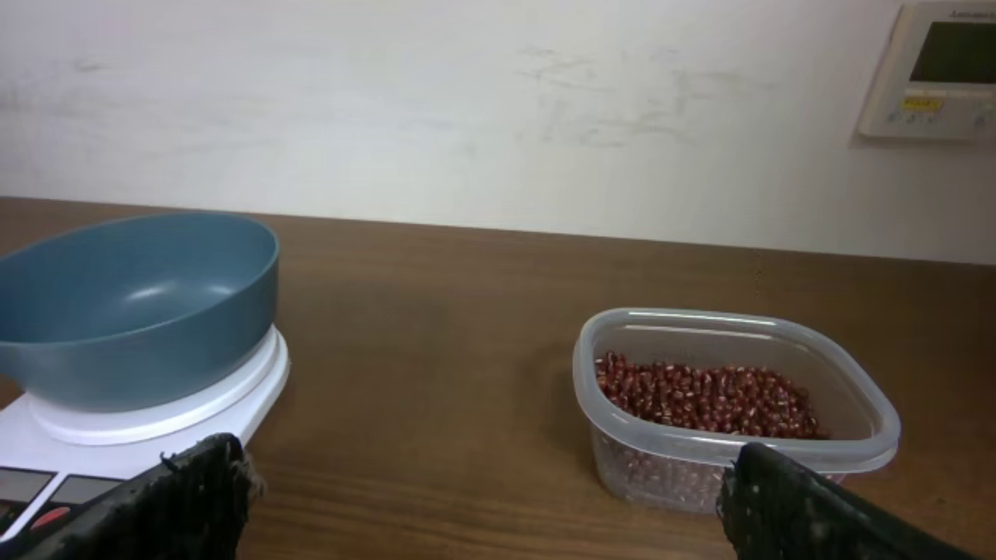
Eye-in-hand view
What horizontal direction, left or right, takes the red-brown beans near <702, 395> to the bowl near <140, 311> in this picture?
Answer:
Left
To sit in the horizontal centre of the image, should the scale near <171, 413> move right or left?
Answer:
Right
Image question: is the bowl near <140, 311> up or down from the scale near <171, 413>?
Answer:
Up
